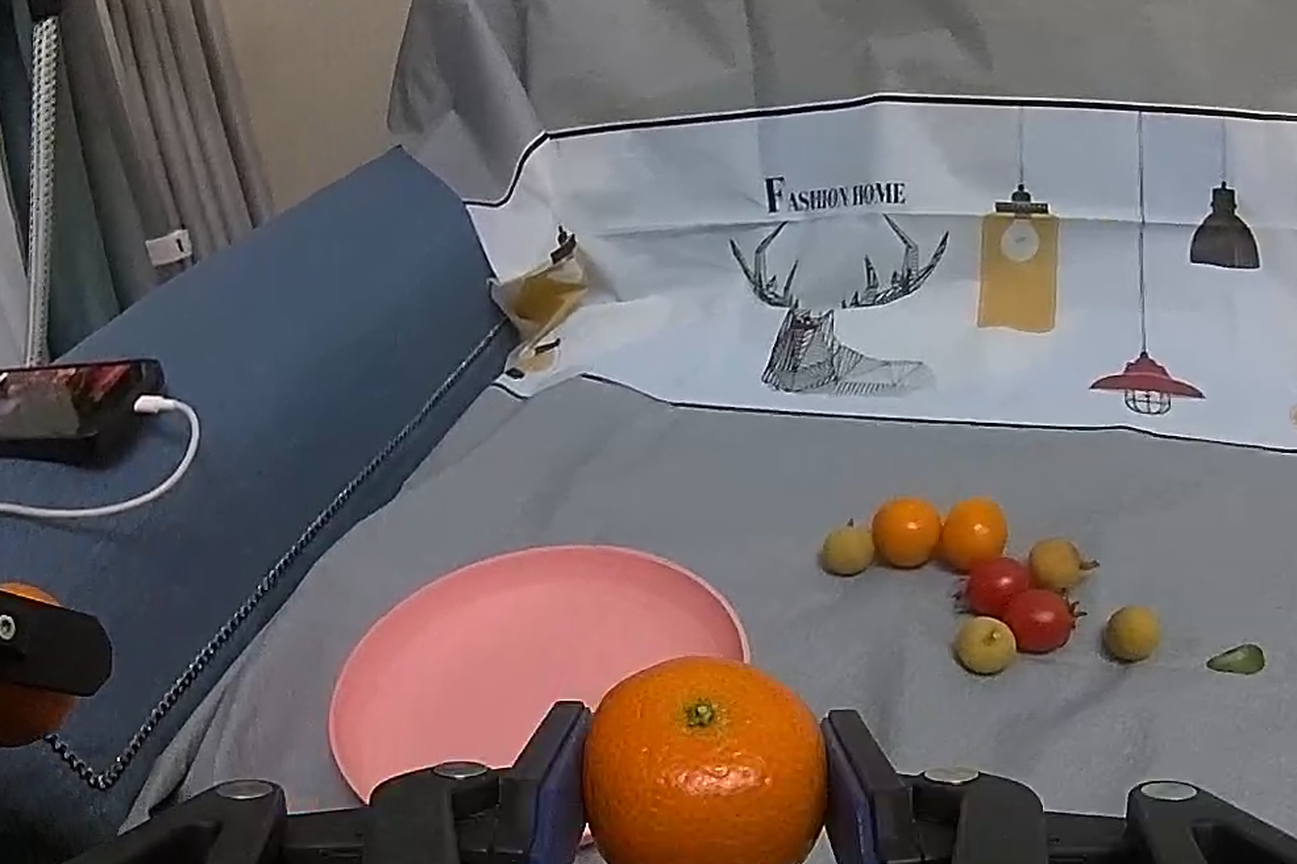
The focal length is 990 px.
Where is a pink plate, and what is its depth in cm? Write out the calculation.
Position in the image: (465, 665)
Endpoints: (330, 734), (692, 574)
Size in pixels = √((692 − 330)² + (734 − 574)²) = 396 px
Physical size ≈ 19.5 cm
Distance from the camera = focal length × physical size ÷ size in pixels = 990 × 19.5 ÷ 396 = 48.8 cm
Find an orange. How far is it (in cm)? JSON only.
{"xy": [706, 767], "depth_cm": 11.7}
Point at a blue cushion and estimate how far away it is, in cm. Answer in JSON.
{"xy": [325, 351], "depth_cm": 57.6}
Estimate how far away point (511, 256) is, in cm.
74.0
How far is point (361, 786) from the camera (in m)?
0.400
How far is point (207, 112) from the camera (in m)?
1.007
